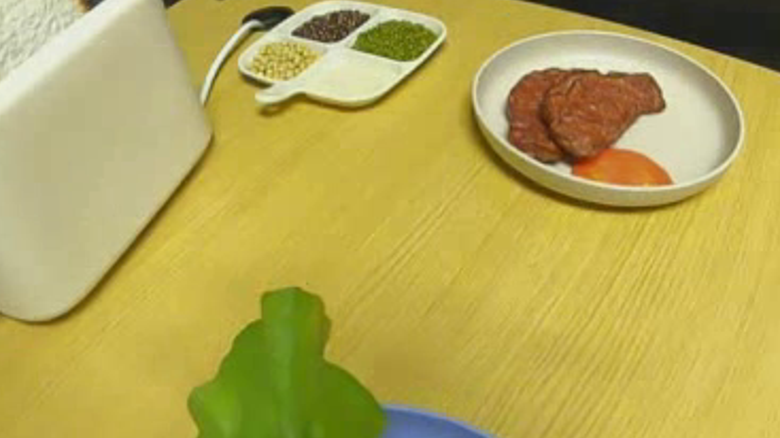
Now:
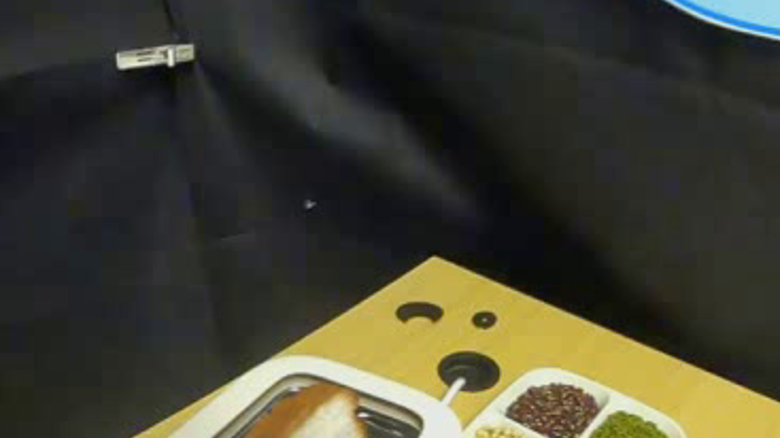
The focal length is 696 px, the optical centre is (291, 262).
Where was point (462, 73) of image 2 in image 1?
out of view
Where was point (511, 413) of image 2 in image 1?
[291, 33]
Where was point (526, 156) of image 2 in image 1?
out of view
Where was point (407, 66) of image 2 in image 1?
out of view
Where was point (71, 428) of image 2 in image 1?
hidden
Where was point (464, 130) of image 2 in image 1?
out of view
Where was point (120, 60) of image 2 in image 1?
out of view
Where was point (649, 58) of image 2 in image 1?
out of view
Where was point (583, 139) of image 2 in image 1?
out of view
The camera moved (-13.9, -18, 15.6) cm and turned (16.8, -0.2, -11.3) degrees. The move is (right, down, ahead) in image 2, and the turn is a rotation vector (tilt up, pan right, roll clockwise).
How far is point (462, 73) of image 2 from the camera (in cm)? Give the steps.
In image 1: out of view, so can't triangulate
Depth by eye ≈ 66.9 cm
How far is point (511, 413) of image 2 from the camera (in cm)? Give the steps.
In image 1: (291, 33)
Lens distortion: too large to triangulate
Depth by eye ≈ 51.6 cm
